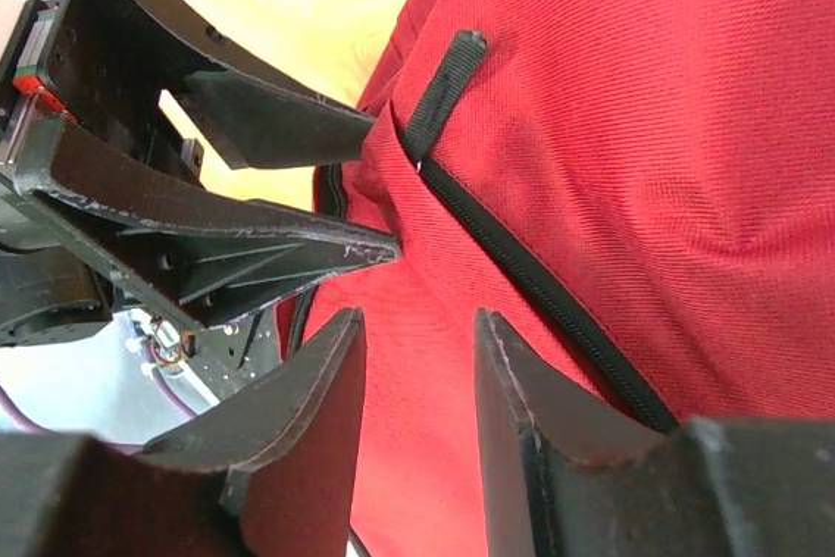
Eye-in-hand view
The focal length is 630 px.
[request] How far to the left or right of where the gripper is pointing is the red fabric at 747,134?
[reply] Right: 8.1 cm
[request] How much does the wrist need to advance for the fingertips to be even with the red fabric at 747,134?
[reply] 3.1 cm
